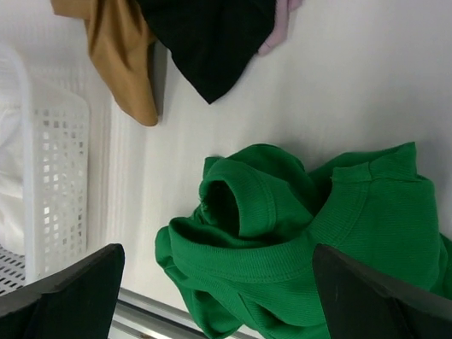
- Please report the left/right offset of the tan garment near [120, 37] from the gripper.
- 9.0 centimeters to the left
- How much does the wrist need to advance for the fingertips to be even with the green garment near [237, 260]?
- about 3.6 centimeters
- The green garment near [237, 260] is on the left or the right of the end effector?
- right
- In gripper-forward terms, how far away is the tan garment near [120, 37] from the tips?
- about 23.4 centimeters
